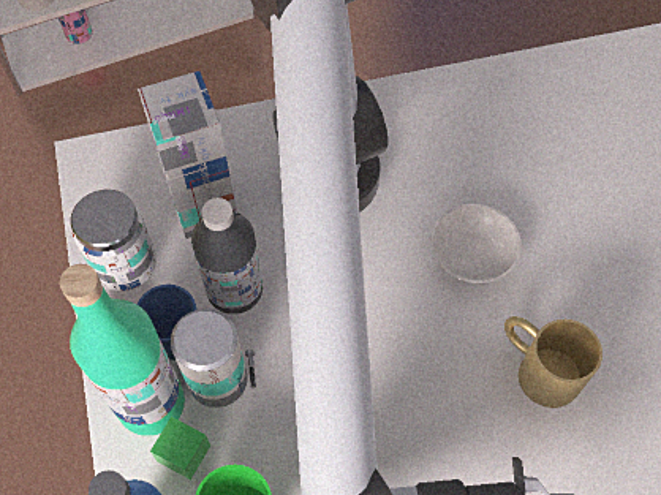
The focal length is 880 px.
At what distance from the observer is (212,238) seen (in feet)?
2.885

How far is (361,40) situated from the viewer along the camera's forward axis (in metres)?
2.159

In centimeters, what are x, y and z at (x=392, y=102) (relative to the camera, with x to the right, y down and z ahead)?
(7.9, -18.5, 114.3)

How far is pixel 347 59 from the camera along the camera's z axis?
82.7cm

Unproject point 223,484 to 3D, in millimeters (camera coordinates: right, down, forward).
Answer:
(-109, 242, 881)

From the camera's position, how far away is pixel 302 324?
0.780 m

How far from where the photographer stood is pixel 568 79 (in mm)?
1159

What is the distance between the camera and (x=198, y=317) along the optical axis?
86.6 centimetres

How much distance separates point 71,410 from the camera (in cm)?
171.4

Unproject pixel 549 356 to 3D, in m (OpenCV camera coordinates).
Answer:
(0.242, 0.121, 0.972)

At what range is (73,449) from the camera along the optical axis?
5.496ft

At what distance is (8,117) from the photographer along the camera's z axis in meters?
2.054
